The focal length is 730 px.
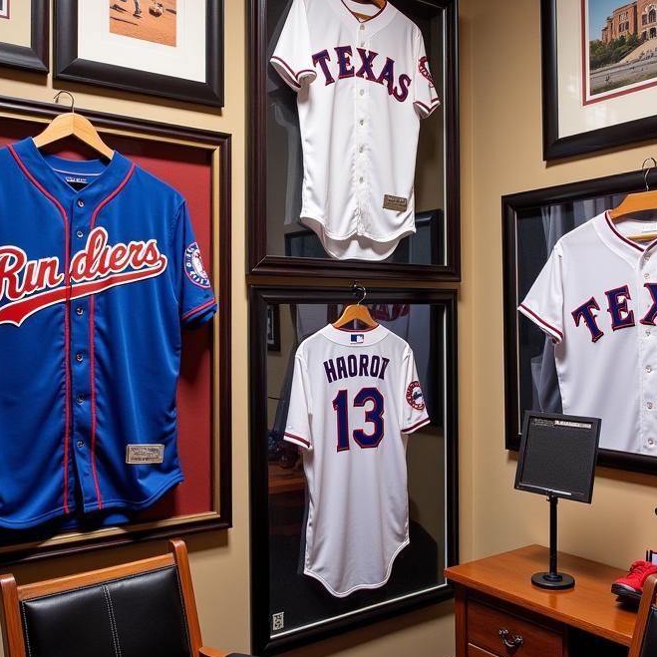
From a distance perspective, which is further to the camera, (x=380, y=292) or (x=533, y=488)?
(x=380, y=292)

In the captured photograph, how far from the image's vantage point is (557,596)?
228 centimetres

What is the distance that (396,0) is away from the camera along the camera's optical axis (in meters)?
2.98

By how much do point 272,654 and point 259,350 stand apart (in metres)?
1.08

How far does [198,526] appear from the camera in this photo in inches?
95.3

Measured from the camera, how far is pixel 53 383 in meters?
2.15

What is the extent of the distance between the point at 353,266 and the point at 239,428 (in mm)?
749

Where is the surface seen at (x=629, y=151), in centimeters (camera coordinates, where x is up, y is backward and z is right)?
(63, -255, 107)

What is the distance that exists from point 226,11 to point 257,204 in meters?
0.67

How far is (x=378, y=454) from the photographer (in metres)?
2.85

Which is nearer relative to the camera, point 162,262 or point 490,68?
point 162,262

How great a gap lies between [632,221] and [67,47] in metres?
1.91

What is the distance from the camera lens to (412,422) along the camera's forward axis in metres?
2.93

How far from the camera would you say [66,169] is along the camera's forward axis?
7.30ft

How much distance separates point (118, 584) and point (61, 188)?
3.71 feet

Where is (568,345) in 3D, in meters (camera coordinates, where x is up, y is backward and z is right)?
(-0.06, -2.71, 0.91)

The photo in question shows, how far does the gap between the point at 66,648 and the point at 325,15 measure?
226 centimetres

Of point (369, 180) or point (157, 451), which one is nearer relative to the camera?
point (157, 451)

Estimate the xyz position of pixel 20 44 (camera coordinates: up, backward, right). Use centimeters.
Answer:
(82, -215, -89)

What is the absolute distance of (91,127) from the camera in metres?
2.26

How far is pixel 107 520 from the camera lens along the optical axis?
7.35 ft
